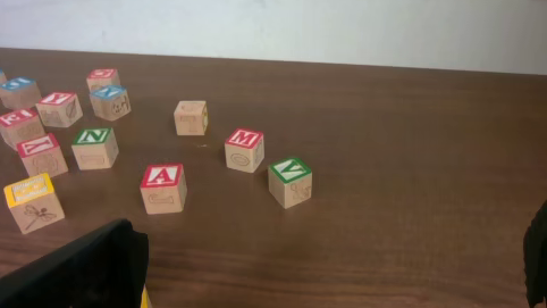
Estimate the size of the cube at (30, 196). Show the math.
True span ≈ 4.1 cm
Endpoints: (24, 180), (42, 227)
Span in the image = √((42 - 24)² + (227 - 180)²) = 50 px
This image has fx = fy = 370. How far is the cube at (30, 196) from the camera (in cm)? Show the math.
Depth = focal length · true span / span in the image = 370 · 4.1 / 50 = 30.3 cm
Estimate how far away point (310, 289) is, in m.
0.266
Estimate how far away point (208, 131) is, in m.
0.433
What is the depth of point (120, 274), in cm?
8.3
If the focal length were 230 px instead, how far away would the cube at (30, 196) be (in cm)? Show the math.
Depth = focal length · true span / span in the image = 230 · 4.1 / 50 = 18.9 cm
